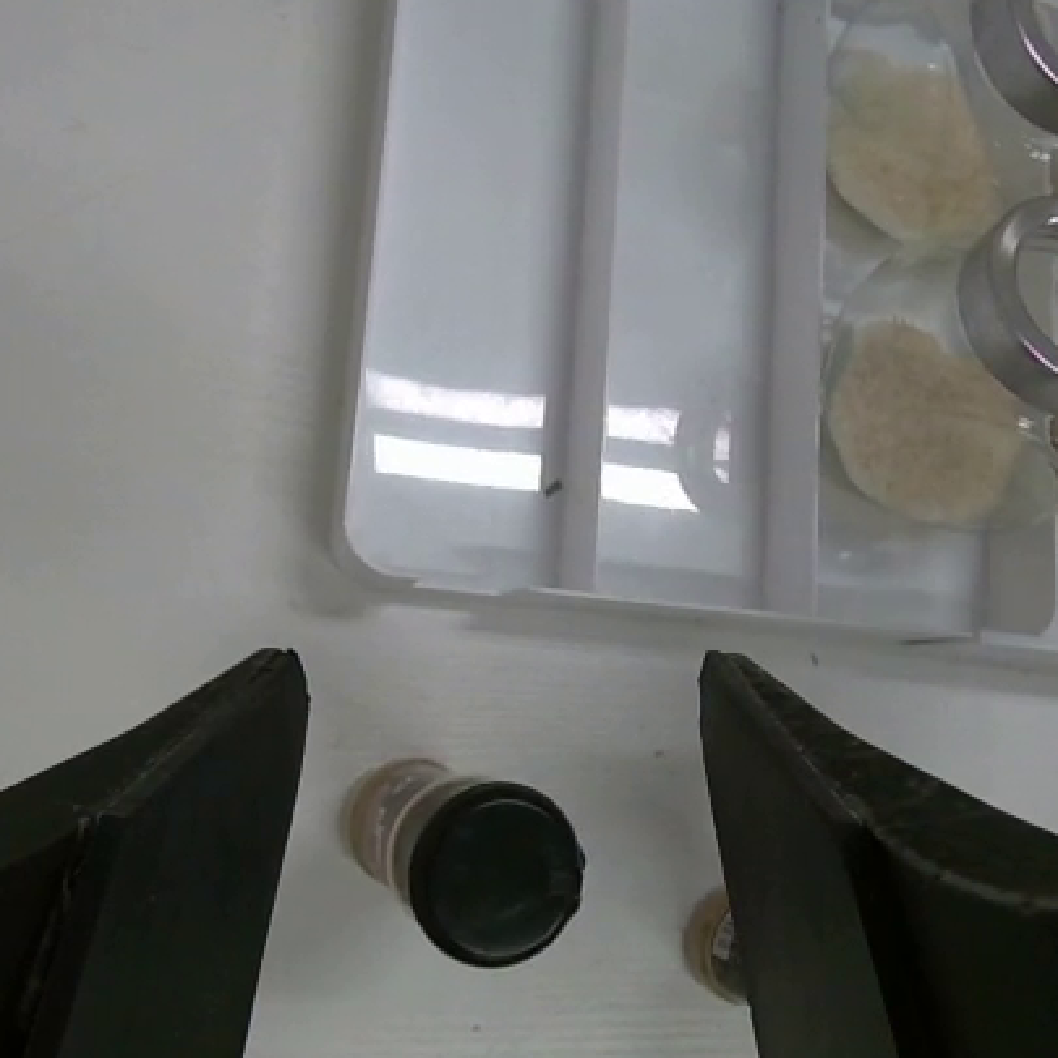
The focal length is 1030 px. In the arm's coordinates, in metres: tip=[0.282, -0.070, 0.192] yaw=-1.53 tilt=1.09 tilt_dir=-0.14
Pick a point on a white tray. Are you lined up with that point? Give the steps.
White tray: at (612, 259)
Spot straight below the gripper: (331, 706)
Gap right in the image ≈ 0.087 m
Gap up in the image ≈ 0.152 m
Image right, in the arm's axes = (cos(yaw), sin(yaw)) = (cos(-1.53), sin(-1.53)) = (0.041, -0.999)
Image up, in the arm's axes = (-sin(yaw), cos(yaw)) = (0.999, 0.041)
Move = gap right * image right + gap up * image up = 0.087 * (0.041, -0.999) + 0.152 * (0.999, 0.041) = (0.155, -0.081) m
Target = tip + move = (0.282, -0.070) + (0.155, -0.081) = (0.437, -0.151) m
Length of the move = sqrt(0.155^2 + (-0.081)^2) = 0.175 m
Lined up (within 0.02 m)? 0.175 >= 0.02, so no
